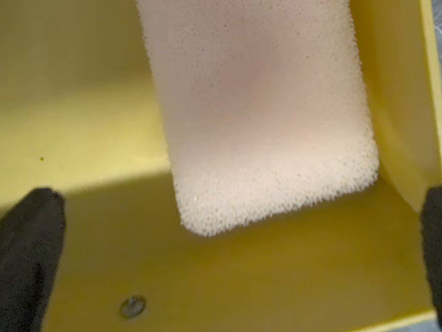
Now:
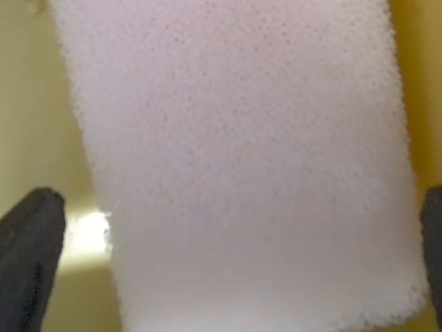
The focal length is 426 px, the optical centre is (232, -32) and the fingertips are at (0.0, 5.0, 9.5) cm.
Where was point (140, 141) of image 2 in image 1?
[191, 66]
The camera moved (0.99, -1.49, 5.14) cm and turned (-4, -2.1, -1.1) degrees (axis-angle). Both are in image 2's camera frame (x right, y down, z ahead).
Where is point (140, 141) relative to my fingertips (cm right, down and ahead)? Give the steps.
In image 1: (191, 66)
Lens distortion: small
With the camera's turn undone = (191, 66) rotated by (4, 2.1, 1.1) degrees = (206, 34)
Shift in y = 34 - 141 = -107 px
Pixels from centre = 34 - (-32) = 66 px
Depth = (focal length × move down - pixels from centre × move ahead) / shift = (426 × (-1.49) - 66 × 5.14) / (-107) = (-634.74 - 339.24) / (-107) = -973.98 / (-107) = 9.1 cm
Right of the camera ≈ -2.0 cm
Down from the camera ≈ 3.5 cm
From the fingertips = (right, down, depth) - fingertips = (-2.0, 3.5, 9.1) - (0.0, 5.0, 9.5) = (-2.0, -1.5, -0.4) cm
Between the fingers? maybe
